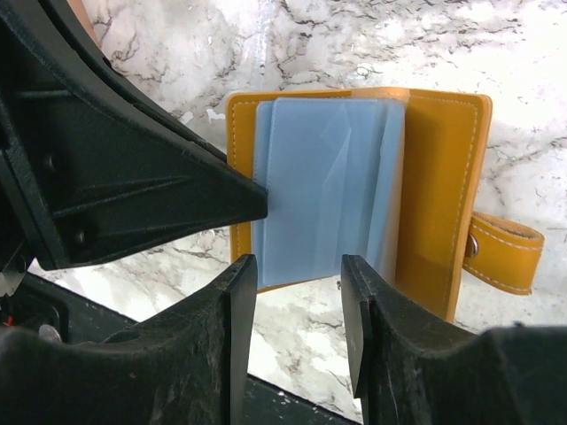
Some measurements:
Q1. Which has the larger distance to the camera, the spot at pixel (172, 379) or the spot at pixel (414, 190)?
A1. the spot at pixel (414, 190)

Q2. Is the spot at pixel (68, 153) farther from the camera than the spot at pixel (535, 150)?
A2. no

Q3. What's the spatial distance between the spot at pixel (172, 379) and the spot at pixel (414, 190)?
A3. 12.9 cm

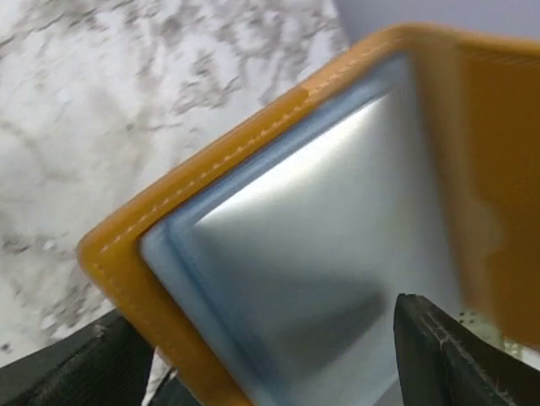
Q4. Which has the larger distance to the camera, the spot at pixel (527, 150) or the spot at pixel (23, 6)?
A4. the spot at pixel (23, 6)

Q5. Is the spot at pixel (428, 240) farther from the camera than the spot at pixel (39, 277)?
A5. no

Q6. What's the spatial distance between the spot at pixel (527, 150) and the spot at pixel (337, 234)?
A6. 4.6 cm

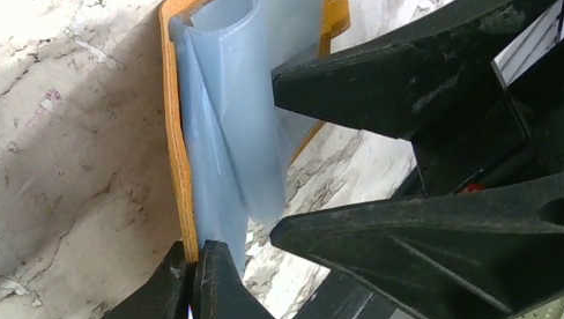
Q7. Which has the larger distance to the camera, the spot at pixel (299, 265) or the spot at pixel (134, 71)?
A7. the spot at pixel (299, 265)

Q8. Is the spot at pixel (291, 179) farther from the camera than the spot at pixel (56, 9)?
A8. yes

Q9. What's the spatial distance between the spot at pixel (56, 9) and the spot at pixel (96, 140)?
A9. 4.1 cm

